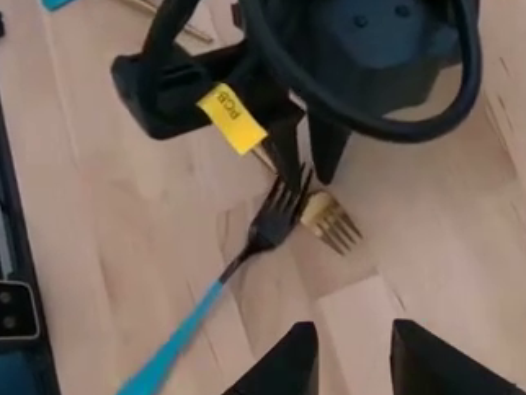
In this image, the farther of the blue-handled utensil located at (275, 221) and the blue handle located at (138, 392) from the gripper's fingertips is the blue handle.
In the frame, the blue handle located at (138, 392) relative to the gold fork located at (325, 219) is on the left.
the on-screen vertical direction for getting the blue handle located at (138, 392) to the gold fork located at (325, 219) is up
